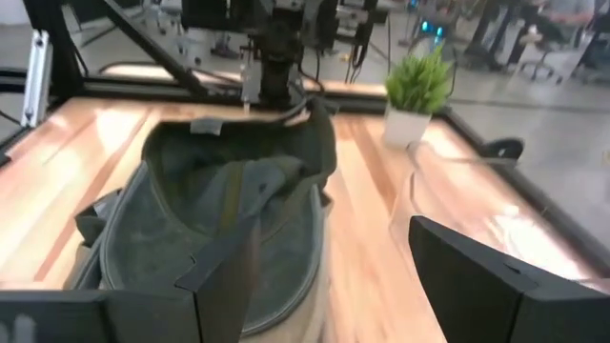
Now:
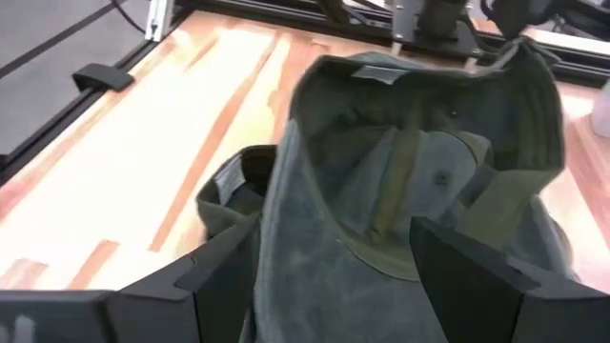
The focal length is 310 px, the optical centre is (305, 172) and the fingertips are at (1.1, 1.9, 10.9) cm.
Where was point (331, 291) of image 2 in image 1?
[168, 257]
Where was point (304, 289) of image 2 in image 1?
[143, 255]
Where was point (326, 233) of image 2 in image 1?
[168, 226]
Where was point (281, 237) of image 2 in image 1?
[124, 223]
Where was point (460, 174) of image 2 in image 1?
[273, 183]
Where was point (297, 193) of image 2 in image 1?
[143, 201]
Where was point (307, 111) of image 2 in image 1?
[163, 157]
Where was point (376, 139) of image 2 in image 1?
[218, 169]
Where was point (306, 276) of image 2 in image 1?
[146, 248]
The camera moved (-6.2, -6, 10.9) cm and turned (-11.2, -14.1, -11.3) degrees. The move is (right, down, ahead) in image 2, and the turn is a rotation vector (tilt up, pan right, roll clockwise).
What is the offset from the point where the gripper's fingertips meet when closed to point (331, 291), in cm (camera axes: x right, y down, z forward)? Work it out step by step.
Match in image 1: (168, 257)
Lens distortion: small
Without the rotation = (168, 257) rotated by (11.2, 14.1, 11.3) degrees = (247, 172)
Shift in y = 172 - 291 = -119 px
Pixels from centre = 172 - 172 = 0 px
Depth = (focal length * move down - pixels from centre * move ahead) / shift = (310 * (-6) - 0 * 10.9) / (-119) = (-1860 - 0) / (-119) = -1860 / (-119) = 15.6 cm
Right of the camera = (x - centre x) * depth / focal length = (331 - 305) * 15.6 / 310 = 1.3 cm
Down from the camera = (y - centre y) * depth / focal length = (291 - 172) * 15.6 / 310 = 6.0 cm
Offset = (right, down, depth) - fingertips = (1.3, 6.0, 15.6) - (1.1, 1.9, 10.9) = (0.2, 4.1, 4.7) cm
Between the fingers? no
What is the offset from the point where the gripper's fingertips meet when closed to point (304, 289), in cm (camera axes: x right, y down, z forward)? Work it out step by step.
Match in image 1: (143, 255)
Lens distortion: small
Without the rotation = (143, 255) rotated by (11.2, 14.1, 11.3) degrees = (227, 166)
Shift in y = 166 - 289 = -123 px
Pixels from centre = 166 - 172 = -6 px
Depth = (focal length * move down - pixels from centre * move ahead) / shift = (310 * (-6) - (-6) * 10.9) / (-123) = (-1860 - (-65.4)) / (-123) = -1794.6 / (-123) = 14.6 cm
Right of the camera = (x - centre x) * depth / focal length = (304 - 305) * 14.6 / 310 = 0.0 cm
Down from the camera = (y - centre y) * depth / focal length = (289 - 172) * 14.6 / 310 = 5.5 cm
Offset = (right, down, depth) - fingertips = (0.0, 5.5, 14.6) - (1.1, 1.9, 10.9) = (-1.1, 3.6, 3.7) cm
Between the fingers? no
